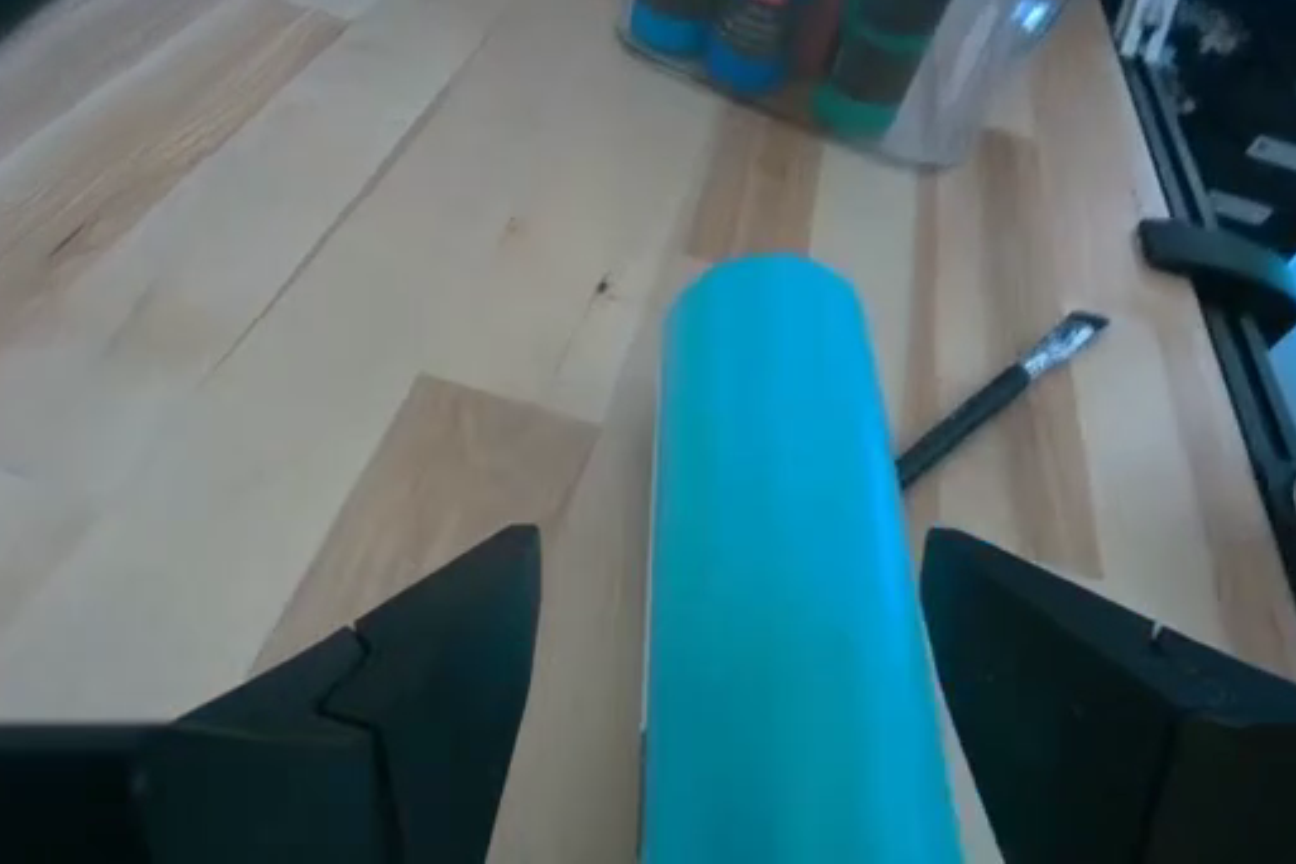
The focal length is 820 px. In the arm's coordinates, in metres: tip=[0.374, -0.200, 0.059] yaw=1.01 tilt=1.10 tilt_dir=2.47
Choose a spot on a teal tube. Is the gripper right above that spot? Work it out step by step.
Teal tube: at (794, 751)
Spot straight below the gripper: (684, 651)
Offset right in the picture: about 0.014 m
Offset up in the picture: about -0.017 m
Picture right, in the arm's axes = (cos(yaw), sin(yaw)) = (cos(1.01), sin(1.01)) = (0.532, 0.847)
Picture up, in the arm's axes = (-sin(yaw), cos(yaw)) = (-0.847, 0.532)
Move = offset right * picture right + offset up * picture up = 0.014 * (0.532, 0.847) + (-0.017) * (-0.847, 0.532) = (0.022, 0.003) m
Goal = tip + move = (0.374, -0.200) + (0.022, 0.003) = (0.396, -0.197) m
Length of the move = sqrt(0.022^2 + 0.003^2) = 0.022 m
Lined up (within 0.02 m)? 0.022 >= 0.02, so no
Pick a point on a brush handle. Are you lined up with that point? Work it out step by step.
Brush handle: at (923, 456)
Spot straight below the gripper: (684, 651)
Offset right in the picture: about 0.073 m
Offset up in the picture: about 0.077 m
Picture right, in the arm's axes = (cos(yaw), sin(yaw)) = (cos(1.01), sin(1.01)) = (0.532, 0.847)
Picture up, in the arm's axes = (-sin(yaw), cos(yaw)) = (-0.847, 0.532)
Move = offset right * picture right + offset up * picture up = 0.073 * (0.532, 0.847) + 0.077 * (-0.847, 0.532) = (-0.026, 0.103) m
Goal = tip + move = (0.374, -0.200) + (-0.026, 0.103) = (0.348, -0.097) m
Length of the move = sqrt((-0.026)^2 + 0.103^2) = 0.106 m
Lined up (within 0.02 m)? 0.106 >= 0.02, so no
